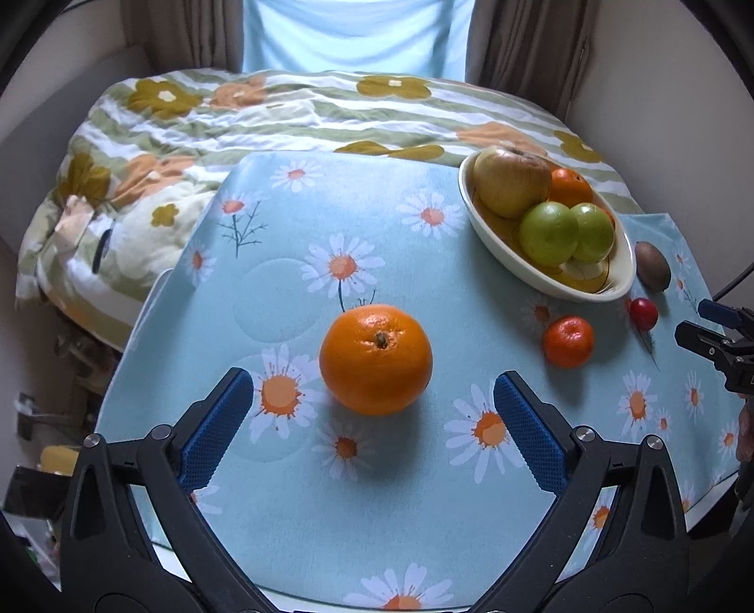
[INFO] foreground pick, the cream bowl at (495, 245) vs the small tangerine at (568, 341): the small tangerine
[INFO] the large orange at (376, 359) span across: 57 millimetres
